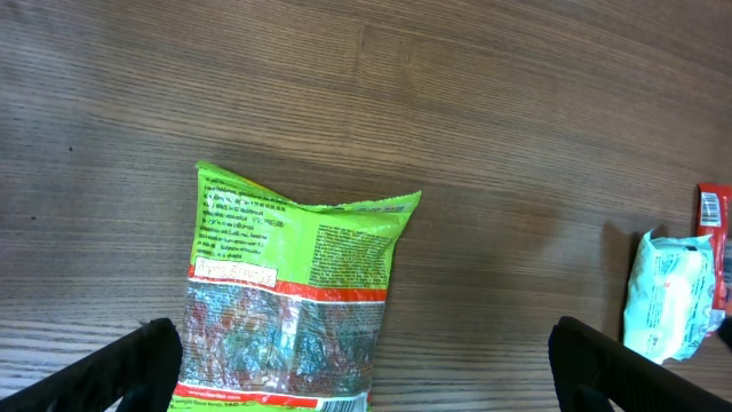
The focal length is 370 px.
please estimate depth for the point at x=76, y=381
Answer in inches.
Approx. 2.5 inches
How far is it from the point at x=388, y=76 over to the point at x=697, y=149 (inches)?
Approx. 12.7 inches
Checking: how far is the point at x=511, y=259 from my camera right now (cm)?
Approx. 30.7 centimetres
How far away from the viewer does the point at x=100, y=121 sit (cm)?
Approx. 22.1 centimetres
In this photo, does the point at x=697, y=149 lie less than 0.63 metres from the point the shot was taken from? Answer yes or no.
Yes
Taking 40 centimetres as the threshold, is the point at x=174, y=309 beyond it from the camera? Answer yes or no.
No
